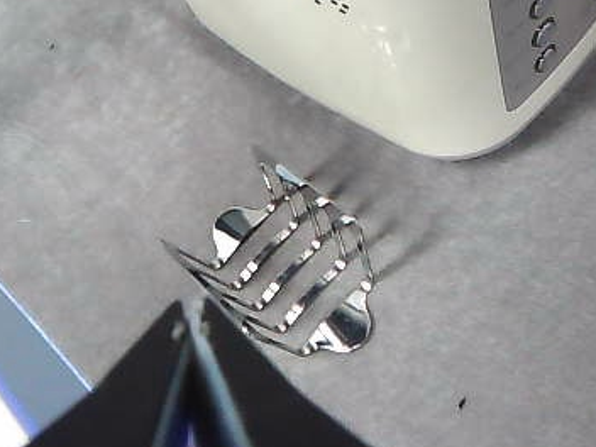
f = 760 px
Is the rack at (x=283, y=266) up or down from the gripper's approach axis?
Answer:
down
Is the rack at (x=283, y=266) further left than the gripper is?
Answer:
no
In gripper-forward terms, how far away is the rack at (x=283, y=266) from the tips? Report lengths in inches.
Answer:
10.9
